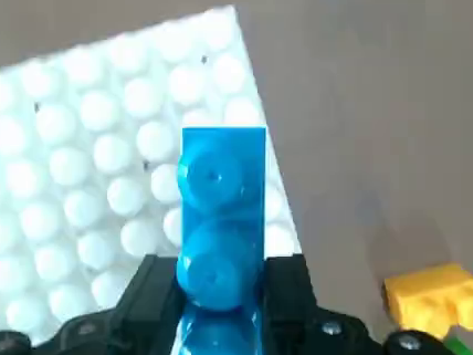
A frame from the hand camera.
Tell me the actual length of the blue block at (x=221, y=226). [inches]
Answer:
The longest measurement of the blue block at (x=221, y=226) is around 2.2 in.
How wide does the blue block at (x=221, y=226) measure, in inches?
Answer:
The true width of the blue block at (x=221, y=226) is 1.0 in.
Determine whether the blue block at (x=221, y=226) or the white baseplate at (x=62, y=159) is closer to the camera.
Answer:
Between the blue block at (x=221, y=226) and the white baseplate at (x=62, y=159), the one that comes first in depth is the blue block.
